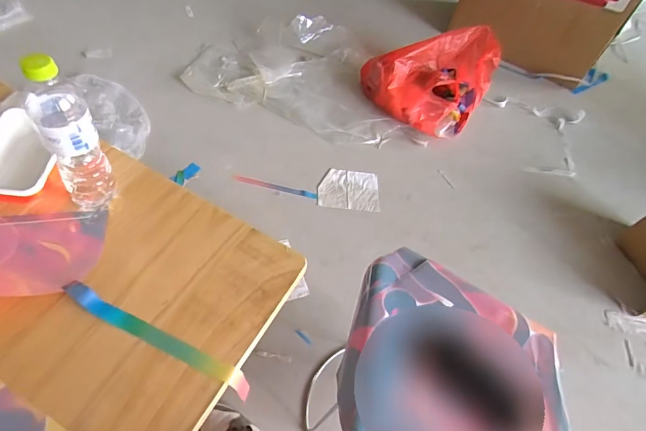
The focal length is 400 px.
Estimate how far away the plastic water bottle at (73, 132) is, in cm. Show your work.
Endpoints: (28, 53), (107, 205)
Physical size: about 21.0 cm
Size in the image = sqrt((107 - 28)^2 + (205 - 53)^2) = 171 px
Distance from the camera = focal length * physical size / size in the image = 400 * 21.0 / 171 = 49.1 cm
